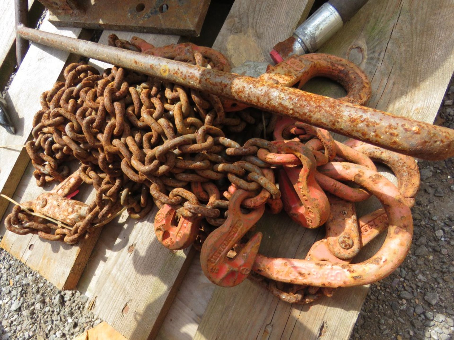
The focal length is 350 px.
depth reading for the orange painted hook at <227, 241>: 47cm
more remote of the lifting chain at <215, 174> and the point at <437, 228>: the point at <437, 228>
estimated depth of the point at <251, 90>: 44cm
the point at <133, 61> camera depth: 58cm
distance from camera to the point at <156, 19>: 71cm
